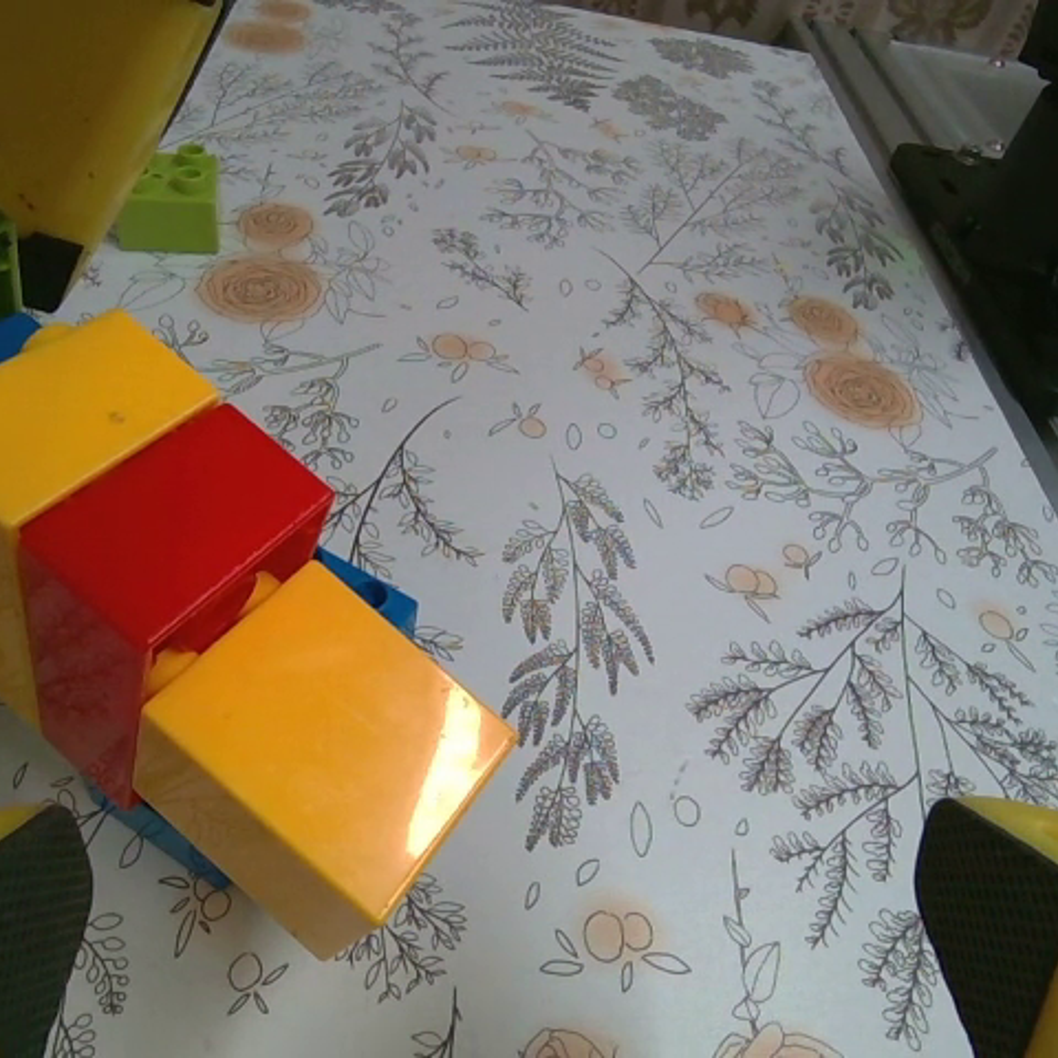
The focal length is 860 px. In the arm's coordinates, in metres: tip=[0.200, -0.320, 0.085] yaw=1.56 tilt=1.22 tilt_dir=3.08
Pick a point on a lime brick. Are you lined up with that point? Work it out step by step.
Lime brick: at (173, 195)
Spot straight below the gripper: (447, 1022)
Offset right in the image ≈ -0.096 m
Offset up in the image ≈ 0.228 m
Image right, in the arm's axes = (cos(yaw), sin(yaw)) = (cos(1.56), sin(1.56)) = (0.011, 1.000)
Image up, in the arm's axes = (-sin(yaw), cos(yaw)) = (-1.000, 0.011)
Move = offset right × image right + offset up × image up = -0.096 × (0.011, 1.000) + 0.228 × (-1.000, 0.011) = (-0.229, -0.093) m
New position = tip + move = (0.200, -0.320) + (-0.229, -0.093) = (-0.029, -0.413) m
Length of the move = √((-0.229)² + (-0.093)²) = 0.247 m
Lined up (within 0.02 m)? 0.247 ≥ 0.02, so no
